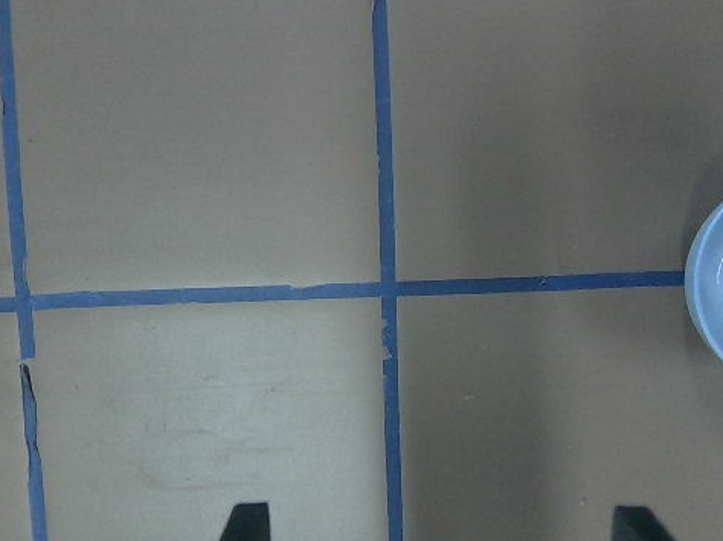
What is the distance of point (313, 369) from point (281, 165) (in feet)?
0.45

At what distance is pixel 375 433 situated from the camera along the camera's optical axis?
1.566 ft

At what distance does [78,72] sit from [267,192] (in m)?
0.15

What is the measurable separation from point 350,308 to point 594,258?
166 mm

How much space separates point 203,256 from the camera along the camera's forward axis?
475 millimetres

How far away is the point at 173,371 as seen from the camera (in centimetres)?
47.9

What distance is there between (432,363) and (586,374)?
0.341ft

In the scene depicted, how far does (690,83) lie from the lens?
18.15 inches

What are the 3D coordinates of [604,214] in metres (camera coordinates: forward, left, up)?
(0.467, -0.161, 0.037)

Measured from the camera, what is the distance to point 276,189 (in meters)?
0.47

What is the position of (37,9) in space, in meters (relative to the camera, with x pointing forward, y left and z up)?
(0.469, 0.212, 0.171)

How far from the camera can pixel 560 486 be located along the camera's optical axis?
476 mm

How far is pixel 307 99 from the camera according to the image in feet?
1.53

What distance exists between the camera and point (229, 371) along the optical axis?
47.8cm

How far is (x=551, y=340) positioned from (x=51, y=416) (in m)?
0.35

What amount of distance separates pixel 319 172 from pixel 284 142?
1.20 inches

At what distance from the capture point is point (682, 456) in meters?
0.47

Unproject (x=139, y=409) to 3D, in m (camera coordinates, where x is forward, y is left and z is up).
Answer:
(0.481, 0.152, -0.095)
